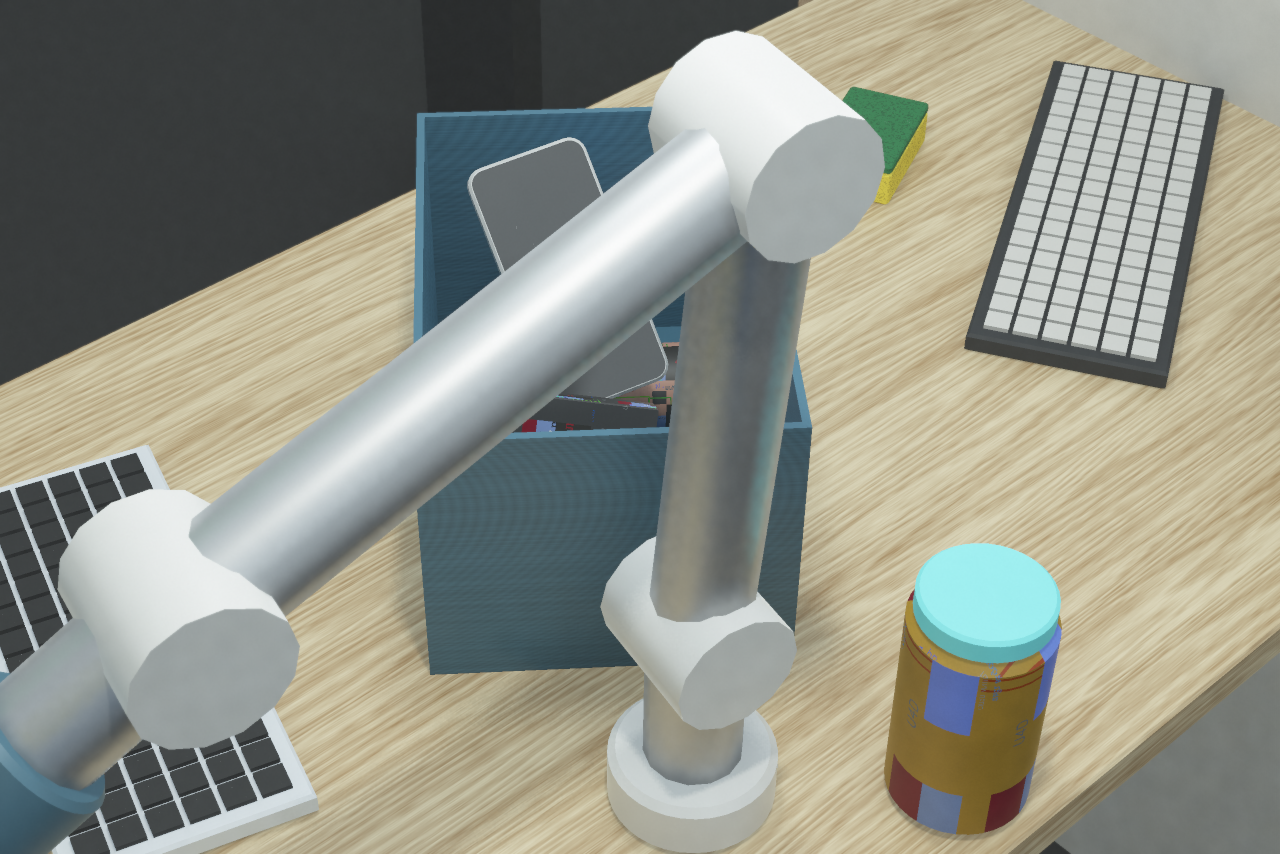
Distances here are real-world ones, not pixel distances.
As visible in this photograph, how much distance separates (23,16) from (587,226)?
287.5 centimetres

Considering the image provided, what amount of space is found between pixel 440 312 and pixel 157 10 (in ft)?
7.505

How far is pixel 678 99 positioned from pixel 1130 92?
829mm

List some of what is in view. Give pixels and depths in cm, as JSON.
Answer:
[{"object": "jar", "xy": [972, 687], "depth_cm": 100.0}]

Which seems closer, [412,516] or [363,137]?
[412,516]

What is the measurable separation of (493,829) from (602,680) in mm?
116

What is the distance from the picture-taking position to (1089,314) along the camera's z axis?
1.379 meters

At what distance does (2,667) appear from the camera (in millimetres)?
1139

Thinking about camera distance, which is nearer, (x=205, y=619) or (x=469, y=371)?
(x=205, y=619)

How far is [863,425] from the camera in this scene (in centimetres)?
131.9

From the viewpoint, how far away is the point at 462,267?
1.343 metres

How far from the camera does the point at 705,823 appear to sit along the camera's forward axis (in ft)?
3.440

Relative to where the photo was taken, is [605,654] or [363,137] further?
[363,137]

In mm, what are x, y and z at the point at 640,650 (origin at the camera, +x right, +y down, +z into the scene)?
(0, 106, 1003)

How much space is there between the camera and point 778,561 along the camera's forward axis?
1.119 m

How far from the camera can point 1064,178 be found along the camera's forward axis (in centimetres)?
149.7

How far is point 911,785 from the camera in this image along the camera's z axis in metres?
1.066

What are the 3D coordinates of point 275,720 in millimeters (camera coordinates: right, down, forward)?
(-192, 155, 1113)
